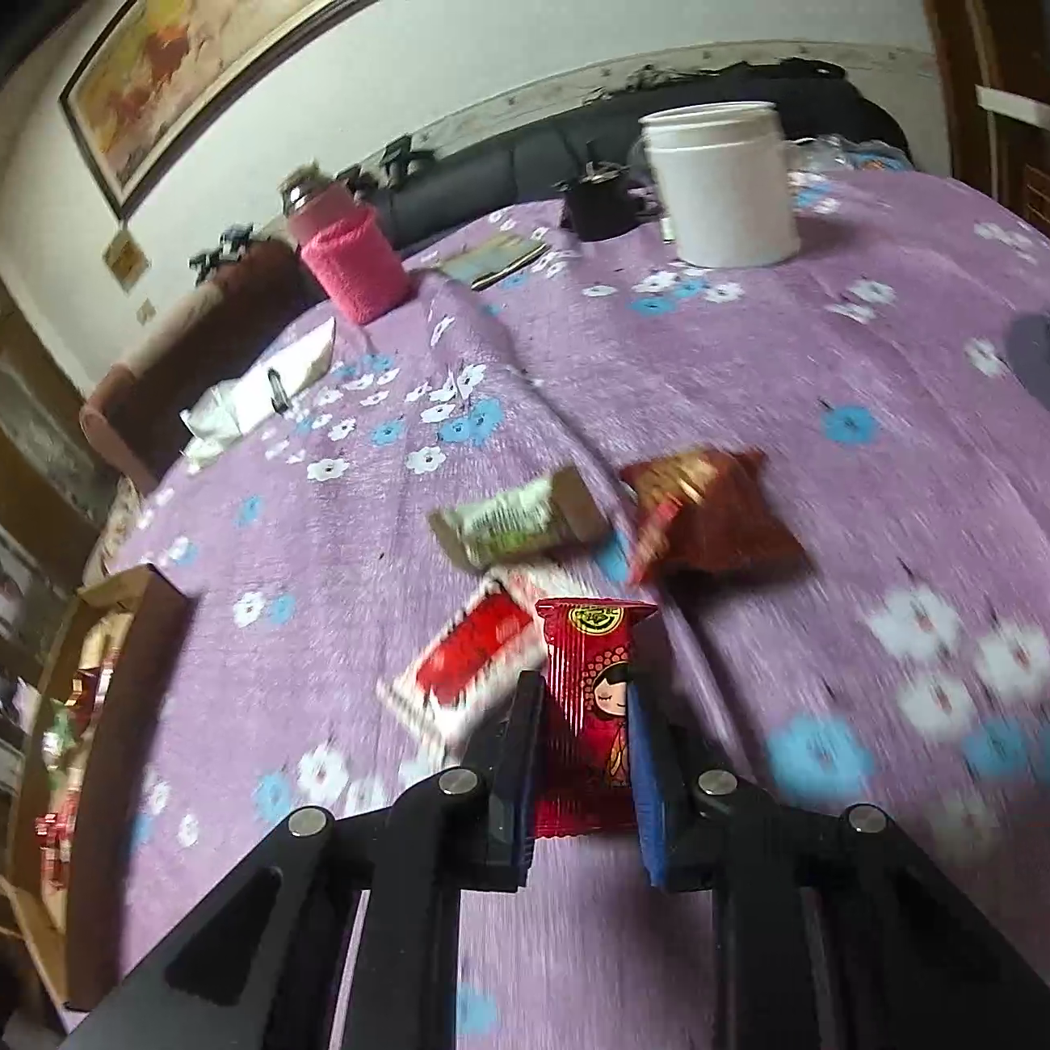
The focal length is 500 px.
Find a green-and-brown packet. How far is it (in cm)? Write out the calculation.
Location: (514, 516)
Opposite edges: (508, 489), (533, 562)
Span in pixels = √((533 − 508)² + (562 − 489)²) = 77 px
True span ≈ 2.5 cm
Distance from the camera = focal length × true span ÷ span in pixels = 500 × 2.5 ÷ 77 = 16.2 cm
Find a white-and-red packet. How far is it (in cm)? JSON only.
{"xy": [466, 653], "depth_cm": 14.7}
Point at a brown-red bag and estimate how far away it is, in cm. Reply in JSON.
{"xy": [708, 509], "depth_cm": 12.7}
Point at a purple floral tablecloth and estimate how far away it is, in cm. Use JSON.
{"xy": [868, 566], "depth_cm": 13.1}
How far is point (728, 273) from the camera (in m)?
0.250
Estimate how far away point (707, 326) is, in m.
0.224
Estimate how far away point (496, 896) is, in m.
0.111
